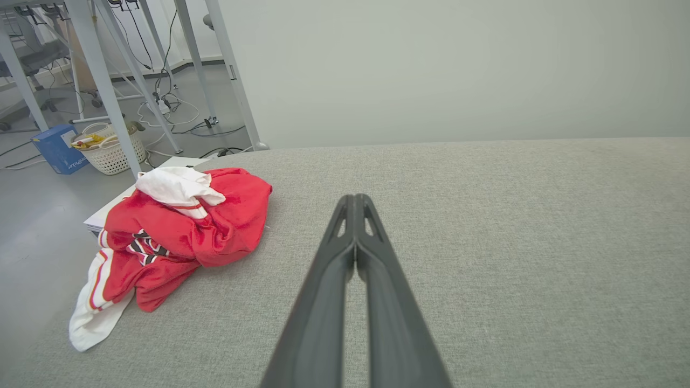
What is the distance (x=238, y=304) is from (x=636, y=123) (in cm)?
92.1

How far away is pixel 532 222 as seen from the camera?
27.7 cm

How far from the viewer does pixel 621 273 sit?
0.733 ft

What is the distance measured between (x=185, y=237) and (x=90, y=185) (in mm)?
1329

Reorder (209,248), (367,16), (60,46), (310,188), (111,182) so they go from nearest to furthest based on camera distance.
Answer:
(209,248), (310,188), (367,16), (111,182), (60,46)

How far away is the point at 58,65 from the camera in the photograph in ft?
6.916

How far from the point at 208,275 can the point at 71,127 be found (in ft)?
5.012

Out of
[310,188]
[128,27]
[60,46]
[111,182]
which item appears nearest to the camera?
[310,188]

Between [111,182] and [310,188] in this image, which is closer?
[310,188]

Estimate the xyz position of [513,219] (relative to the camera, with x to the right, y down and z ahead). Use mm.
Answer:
(185, 38, 282)

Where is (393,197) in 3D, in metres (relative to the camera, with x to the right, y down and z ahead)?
(0.061, 0.015, 0.328)

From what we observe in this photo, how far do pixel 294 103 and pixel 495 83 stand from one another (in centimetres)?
47.7

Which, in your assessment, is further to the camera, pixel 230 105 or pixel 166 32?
pixel 166 32

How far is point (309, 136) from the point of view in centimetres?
72.6

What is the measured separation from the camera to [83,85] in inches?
79.30

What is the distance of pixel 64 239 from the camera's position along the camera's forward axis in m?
0.867

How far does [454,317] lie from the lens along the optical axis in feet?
0.694

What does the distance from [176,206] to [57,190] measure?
141.8cm

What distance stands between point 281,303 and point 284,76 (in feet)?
1.798

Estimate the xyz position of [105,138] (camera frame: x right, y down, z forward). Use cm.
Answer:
(-103.2, -20.3, 109.9)

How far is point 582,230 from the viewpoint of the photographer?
0.263 m

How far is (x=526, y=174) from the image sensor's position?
346 millimetres
